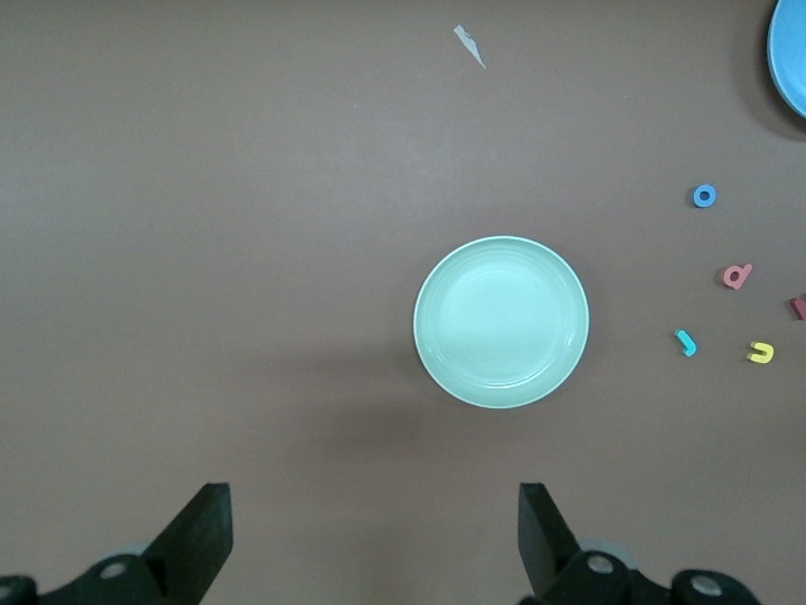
Measured sideways from the fingers, the position of the green plate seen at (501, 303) is 4.7 inches to the right.
In the wrist camera image, pointing straight at the green plate requires the gripper to move up.
Moving straight along its axis, the tool tip reaches the level of the green plate after 16.1 inches.
